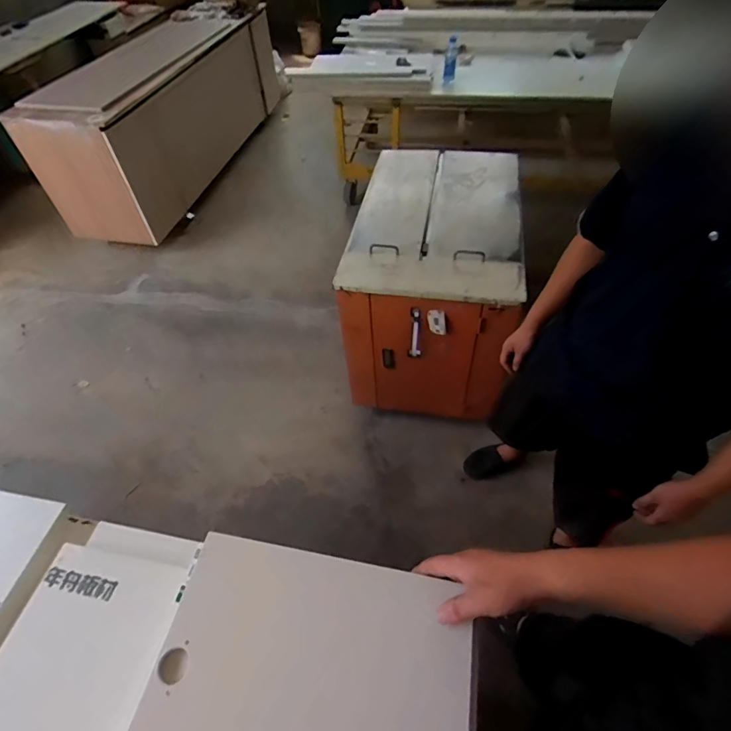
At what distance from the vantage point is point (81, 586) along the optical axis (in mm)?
595

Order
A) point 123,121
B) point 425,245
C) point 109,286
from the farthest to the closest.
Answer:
point 109,286, point 123,121, point 425,245

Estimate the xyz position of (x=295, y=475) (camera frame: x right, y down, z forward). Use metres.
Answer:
(-0.263, 0.413, 1.603)

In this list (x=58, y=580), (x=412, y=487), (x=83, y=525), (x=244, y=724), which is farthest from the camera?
(x=412, y=487)

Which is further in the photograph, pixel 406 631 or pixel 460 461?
pixel 460 461

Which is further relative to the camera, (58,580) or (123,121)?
(123,121)

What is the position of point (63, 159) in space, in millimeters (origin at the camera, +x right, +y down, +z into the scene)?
(-1440, -982, 2032)

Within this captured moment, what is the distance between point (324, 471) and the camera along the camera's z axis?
1565 millimetres

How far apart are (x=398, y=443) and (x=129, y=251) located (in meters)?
1.86

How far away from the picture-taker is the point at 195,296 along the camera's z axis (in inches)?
84.06

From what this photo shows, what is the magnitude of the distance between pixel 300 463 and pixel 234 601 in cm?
114.1

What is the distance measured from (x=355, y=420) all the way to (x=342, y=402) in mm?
93

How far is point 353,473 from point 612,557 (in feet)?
3.95

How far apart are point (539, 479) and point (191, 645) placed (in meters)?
1.17

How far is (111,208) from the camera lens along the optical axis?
2214 millimetres

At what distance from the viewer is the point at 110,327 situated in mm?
2187

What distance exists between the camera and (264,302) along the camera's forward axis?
2.16 metres

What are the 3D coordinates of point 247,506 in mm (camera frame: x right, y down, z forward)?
(-421, 501, 1514)

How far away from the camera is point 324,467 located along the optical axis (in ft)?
5.32

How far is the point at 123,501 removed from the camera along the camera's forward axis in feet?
4.68

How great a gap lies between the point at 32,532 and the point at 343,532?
0.97 meters

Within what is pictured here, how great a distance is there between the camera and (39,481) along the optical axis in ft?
5.23
